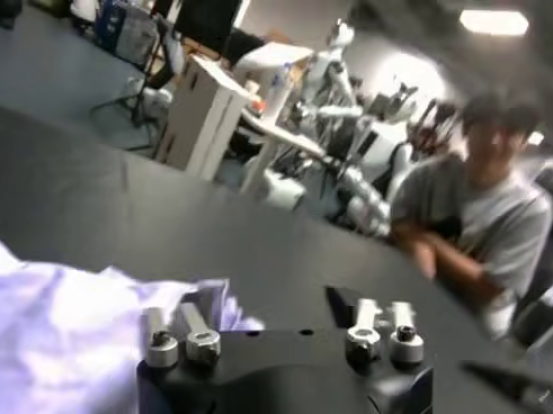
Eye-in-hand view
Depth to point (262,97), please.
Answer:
~242.0 cm
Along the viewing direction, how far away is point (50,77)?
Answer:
~323.6 cm
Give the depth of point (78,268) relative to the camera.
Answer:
~31.6 cm
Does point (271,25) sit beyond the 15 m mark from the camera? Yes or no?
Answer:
no
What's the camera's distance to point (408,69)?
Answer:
~639.7 cm
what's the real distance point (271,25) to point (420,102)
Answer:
~553.4 cm
